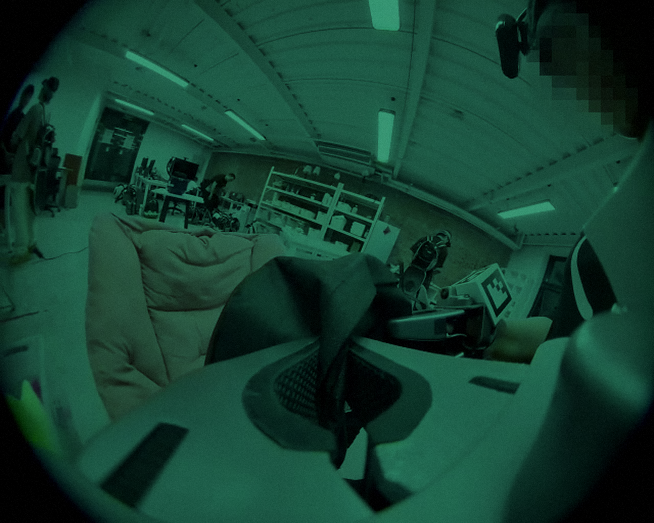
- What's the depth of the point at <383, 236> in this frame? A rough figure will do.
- Its depth is about 10 feet.
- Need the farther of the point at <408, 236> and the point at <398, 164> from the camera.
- I think the point at <408, 236>.
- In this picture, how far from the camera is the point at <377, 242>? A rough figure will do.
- Looks like 11 feet.
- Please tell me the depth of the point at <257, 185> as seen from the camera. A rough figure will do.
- Estimated at 14 feet.
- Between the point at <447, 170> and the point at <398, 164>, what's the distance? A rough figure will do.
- Straight line: 3 feet.
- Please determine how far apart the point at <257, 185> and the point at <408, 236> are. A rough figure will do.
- Around 15 feet, point to point.
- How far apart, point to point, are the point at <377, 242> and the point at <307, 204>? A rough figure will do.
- Roughly 6 feet.
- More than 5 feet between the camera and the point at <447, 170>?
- Yep.
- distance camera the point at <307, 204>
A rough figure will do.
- The point at <307, 204> sits about 12 feet away.
